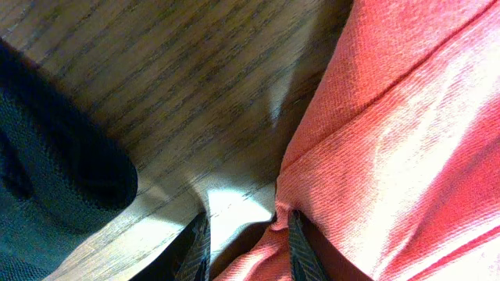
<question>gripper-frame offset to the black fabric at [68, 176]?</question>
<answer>1.7 inches left; 1.5 inches up; 0.8 inches back</answer>
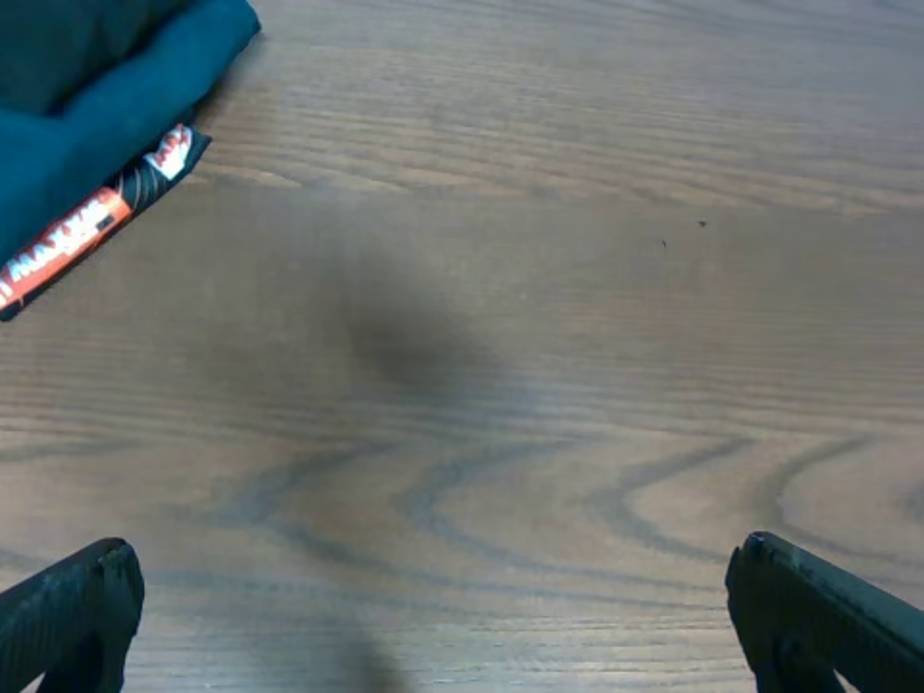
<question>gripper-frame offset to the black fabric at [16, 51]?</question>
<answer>8.2 inches left; 2.7 inches up; 10.5 inches forward</answer>
